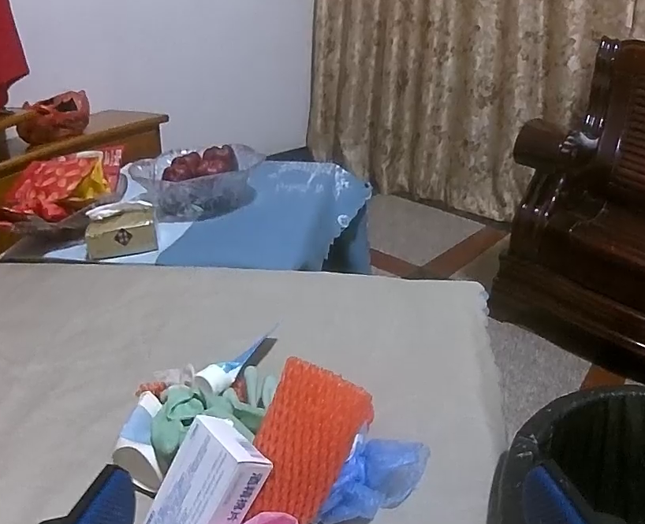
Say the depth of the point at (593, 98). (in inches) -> Roughly 60.8 inches
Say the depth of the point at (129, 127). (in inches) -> Roughly 59.0 inches
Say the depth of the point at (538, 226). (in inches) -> Roughly 50.9 inches
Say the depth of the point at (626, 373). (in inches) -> Roughly 47.6 inches
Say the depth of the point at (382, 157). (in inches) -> Roughly 99.3 inches
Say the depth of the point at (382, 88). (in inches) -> Roughly 94.6 inches
